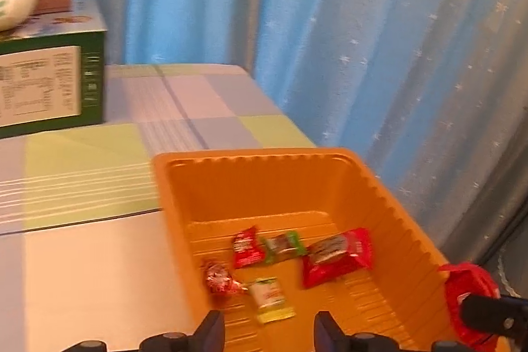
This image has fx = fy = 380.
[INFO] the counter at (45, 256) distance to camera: 28.9 cm.
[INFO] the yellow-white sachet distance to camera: 30.0 cm.
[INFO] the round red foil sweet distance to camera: 30.4 cm.
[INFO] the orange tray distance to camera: 35.1 cm.
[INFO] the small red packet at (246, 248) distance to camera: 33.1 cm.
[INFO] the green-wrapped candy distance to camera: 34.7 cm.
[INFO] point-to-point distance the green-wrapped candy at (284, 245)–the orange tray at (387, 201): 10.9 cm.
